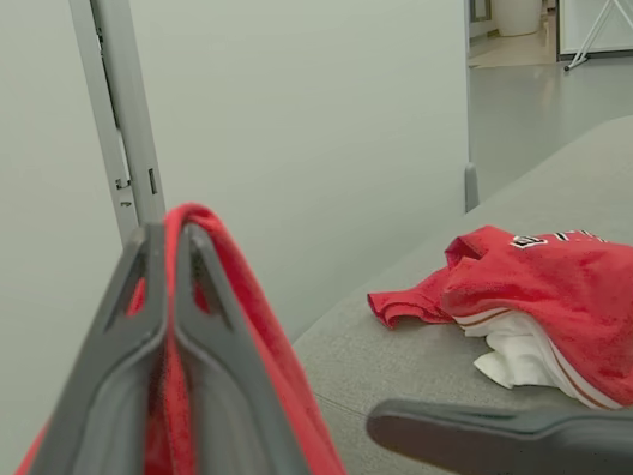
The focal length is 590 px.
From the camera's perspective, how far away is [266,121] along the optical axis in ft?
3.005

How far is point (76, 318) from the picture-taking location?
66.9 cm

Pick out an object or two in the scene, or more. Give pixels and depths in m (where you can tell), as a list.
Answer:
- jersey [564, 302]: 0.497 m
- red cloth [276, 361]

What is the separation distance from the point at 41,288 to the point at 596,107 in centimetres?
316.7

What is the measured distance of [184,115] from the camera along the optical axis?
2.538 feet

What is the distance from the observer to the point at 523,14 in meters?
5.088

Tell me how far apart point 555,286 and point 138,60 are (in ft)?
1.652

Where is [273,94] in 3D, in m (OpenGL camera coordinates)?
(-0.064, 0.222, -0.922)

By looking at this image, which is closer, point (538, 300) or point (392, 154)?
point (538, 300)

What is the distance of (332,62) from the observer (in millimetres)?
1040

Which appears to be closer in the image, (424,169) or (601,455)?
(601,455)

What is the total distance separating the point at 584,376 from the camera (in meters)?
0.472

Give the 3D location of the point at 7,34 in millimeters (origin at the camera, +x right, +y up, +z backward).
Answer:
(-315, 214, -551)

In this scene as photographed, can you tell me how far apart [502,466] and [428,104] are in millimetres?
1270

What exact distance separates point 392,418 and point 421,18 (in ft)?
4.122

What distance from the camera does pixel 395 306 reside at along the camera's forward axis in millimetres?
602

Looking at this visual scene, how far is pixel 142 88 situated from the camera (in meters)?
0.711

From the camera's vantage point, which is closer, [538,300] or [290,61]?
[538,300]
